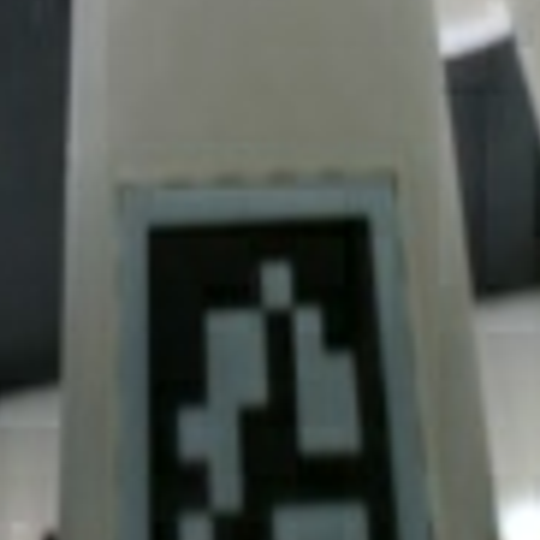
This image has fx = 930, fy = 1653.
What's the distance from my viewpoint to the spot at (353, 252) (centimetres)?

7.9 cm.

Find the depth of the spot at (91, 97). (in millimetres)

80 mm.

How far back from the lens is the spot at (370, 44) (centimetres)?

8.4 cm.

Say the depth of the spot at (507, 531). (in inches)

8.8 in.

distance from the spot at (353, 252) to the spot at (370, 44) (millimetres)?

12 mm.

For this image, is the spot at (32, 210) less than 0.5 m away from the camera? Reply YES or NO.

YES.

